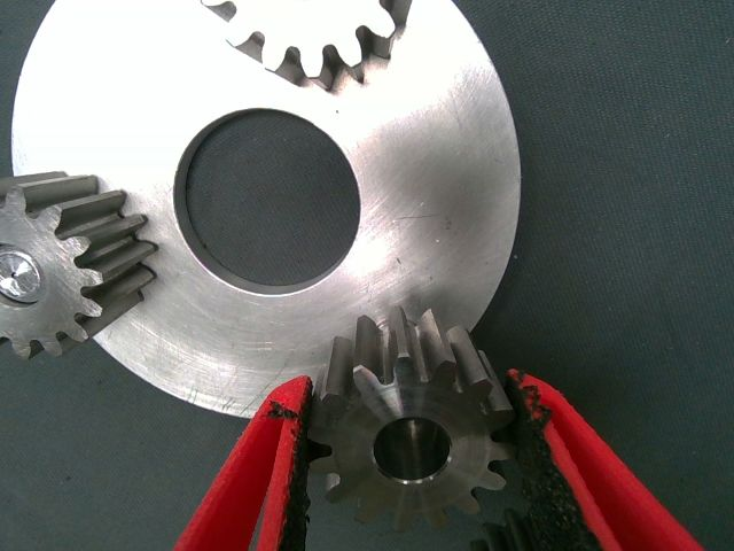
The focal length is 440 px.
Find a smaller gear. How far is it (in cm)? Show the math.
Location: (410, 434)
Endpoints: (408, 526), (414, 324)
Apparent size = √((414 − 408)² + (526 − 324)²) = 202 px
Actual size ≈ 4.1 cm
Depth = focal length × actual size ÷ apparent size = 440 × 4.1 ÷ 202 = 8.9 cm
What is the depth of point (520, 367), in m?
0.140
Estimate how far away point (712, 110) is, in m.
0.121
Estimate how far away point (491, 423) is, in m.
0.083
